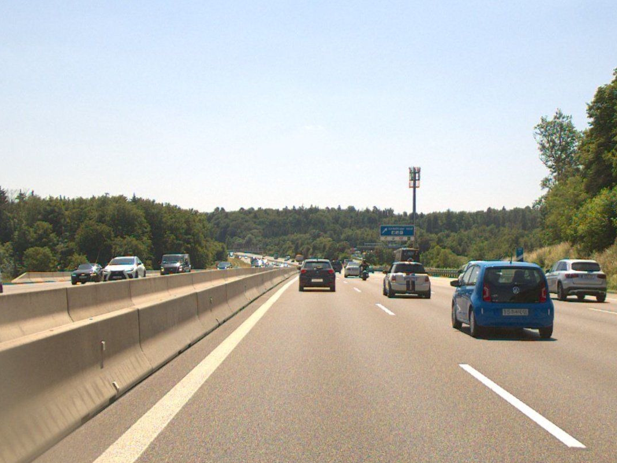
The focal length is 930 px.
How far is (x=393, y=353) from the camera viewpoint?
1469 centimetres

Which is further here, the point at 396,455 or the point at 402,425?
the point at 402,425

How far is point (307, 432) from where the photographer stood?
813 cm

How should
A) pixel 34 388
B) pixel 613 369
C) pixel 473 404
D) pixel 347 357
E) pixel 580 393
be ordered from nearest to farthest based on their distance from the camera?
1. pixel 34 388
2. pixel 473 404
3. pixel 580 393
4. pixel 613 369
5. pixel 347 357

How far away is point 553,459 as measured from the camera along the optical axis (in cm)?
701

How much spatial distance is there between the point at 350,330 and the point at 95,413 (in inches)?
442

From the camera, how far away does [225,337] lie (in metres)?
17.5

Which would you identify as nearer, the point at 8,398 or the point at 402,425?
the point at 8,398

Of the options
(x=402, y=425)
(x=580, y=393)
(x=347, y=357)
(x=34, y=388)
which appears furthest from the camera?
(x=347, y=357)

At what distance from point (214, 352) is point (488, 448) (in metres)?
8.03

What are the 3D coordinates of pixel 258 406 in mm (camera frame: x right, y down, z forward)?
(-514, 1696, 9501)

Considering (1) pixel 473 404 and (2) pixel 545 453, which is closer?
(2) pixel 545 453

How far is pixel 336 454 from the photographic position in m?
7.26

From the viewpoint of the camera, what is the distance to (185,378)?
1161 centimetres

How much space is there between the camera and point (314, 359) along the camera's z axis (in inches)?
549

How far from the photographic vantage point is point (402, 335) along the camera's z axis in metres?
18.2

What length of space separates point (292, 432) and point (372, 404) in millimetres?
1771

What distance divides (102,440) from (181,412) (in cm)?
138

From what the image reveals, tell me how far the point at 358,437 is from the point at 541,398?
3.18 meters

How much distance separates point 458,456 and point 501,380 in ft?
15.3

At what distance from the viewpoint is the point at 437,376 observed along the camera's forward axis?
12124 millimetres

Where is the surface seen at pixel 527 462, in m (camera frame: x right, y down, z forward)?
(1.65, 1.65, 6.95)

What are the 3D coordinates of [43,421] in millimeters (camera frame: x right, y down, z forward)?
(-2095, 1432, 7424)
